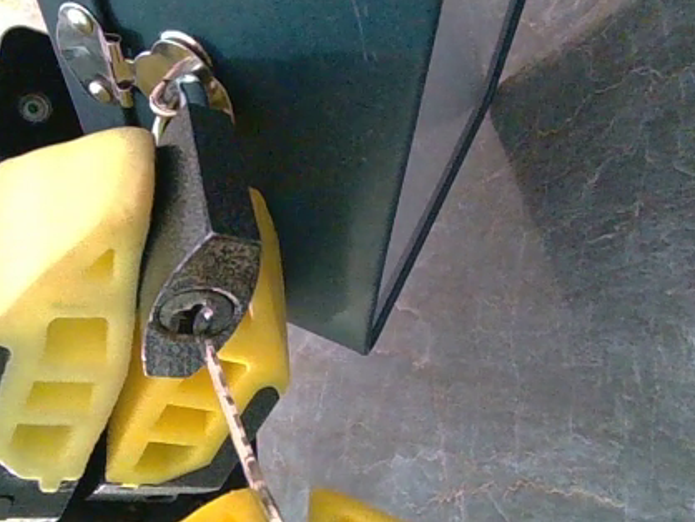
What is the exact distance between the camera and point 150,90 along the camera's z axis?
11.8 cm

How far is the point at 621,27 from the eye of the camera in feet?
0.633

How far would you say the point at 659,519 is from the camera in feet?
0.471

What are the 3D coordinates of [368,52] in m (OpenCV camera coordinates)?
(0.003, -0.029, 0.092)

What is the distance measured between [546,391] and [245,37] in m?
0.130

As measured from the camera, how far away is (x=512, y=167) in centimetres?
22.4

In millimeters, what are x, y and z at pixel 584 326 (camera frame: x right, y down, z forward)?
(63, 18, 177)

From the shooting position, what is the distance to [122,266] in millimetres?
93

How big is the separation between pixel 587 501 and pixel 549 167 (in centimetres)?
9.9

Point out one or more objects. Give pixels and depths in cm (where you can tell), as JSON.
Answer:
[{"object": "blue tin", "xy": [310, 57], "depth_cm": 9.8}, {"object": "padlock", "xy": [202, 231], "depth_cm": 8.5}, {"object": "key", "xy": [241, 431]}]

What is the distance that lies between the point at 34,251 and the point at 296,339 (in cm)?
28.4

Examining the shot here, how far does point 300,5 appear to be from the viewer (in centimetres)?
9.2

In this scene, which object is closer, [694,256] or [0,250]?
[0,250]

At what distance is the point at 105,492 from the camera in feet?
0.427

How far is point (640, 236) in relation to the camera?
0.168 m

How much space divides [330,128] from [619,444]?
10.7cm

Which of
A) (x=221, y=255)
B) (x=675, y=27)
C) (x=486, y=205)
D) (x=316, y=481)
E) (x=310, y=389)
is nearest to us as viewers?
(x=221, y=255)

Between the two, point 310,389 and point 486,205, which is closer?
point 486,205
